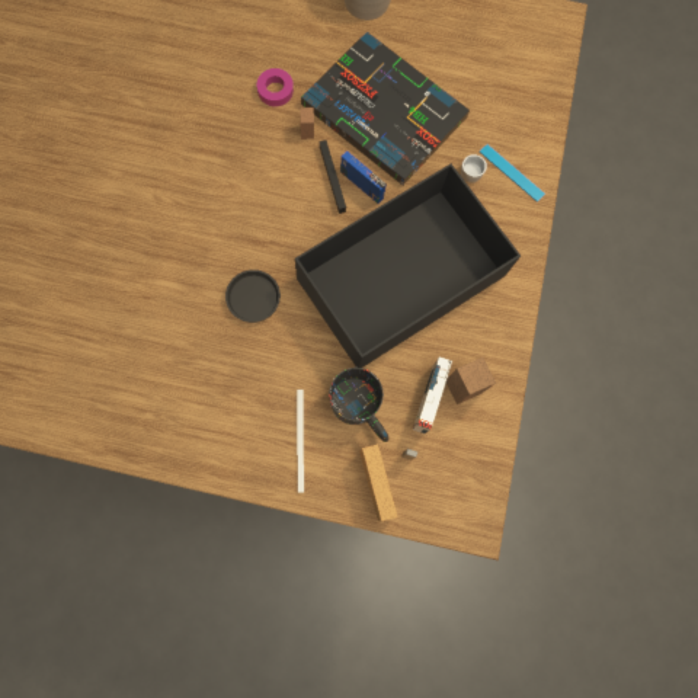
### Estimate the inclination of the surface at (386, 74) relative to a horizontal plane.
0°

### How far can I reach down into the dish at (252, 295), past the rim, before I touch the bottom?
1.1 centimeters

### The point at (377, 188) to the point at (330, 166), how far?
9.6 centimeters

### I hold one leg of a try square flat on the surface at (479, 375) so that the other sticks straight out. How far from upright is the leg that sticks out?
0°

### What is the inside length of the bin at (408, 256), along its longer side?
27.8 centimeters

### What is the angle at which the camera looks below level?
77°

